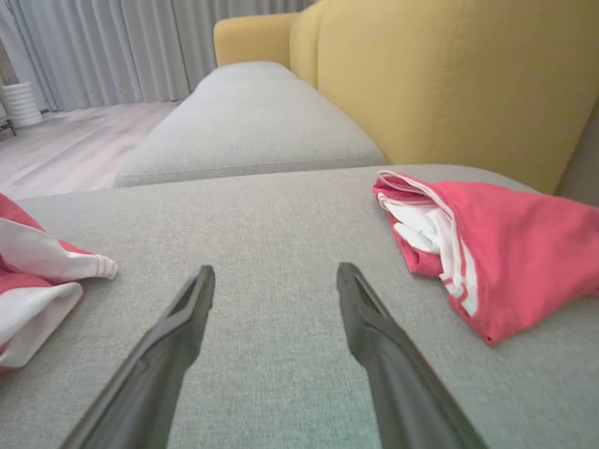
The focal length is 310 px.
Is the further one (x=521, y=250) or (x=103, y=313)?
(x=521, y=250)

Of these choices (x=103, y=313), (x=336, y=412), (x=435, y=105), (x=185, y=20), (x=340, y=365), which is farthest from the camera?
(x=185, y=20)

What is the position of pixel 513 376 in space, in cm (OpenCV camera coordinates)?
(11.8, 8.4, 17.0)

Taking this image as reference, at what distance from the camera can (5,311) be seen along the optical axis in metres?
0.153

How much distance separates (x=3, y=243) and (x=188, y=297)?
0.177 metres

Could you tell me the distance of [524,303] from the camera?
0.199 m

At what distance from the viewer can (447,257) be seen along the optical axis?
0.721ft

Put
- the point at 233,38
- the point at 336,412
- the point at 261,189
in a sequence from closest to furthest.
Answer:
the point at 336,412 → the point at 261,189 → the point at 233,38

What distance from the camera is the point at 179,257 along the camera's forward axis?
244 mm

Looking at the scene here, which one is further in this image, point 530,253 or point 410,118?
point 410,118

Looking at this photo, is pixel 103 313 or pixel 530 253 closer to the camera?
pixel 103 313

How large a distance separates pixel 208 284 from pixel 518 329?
0.191 metres

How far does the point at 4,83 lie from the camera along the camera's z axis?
2525mm

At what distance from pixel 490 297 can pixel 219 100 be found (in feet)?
3.238

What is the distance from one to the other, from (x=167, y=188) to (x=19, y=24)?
13.398ft

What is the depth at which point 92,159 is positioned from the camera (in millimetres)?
1735

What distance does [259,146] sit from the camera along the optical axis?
24.19 inches

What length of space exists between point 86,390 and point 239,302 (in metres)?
0.101

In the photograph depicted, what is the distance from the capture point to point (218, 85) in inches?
54.18

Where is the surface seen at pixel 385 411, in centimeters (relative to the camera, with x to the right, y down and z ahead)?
(1.9, 4.1, 6.6)

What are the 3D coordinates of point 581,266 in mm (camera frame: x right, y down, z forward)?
(188, 28, 213)

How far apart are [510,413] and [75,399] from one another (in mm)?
227

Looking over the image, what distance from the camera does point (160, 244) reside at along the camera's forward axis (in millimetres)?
261
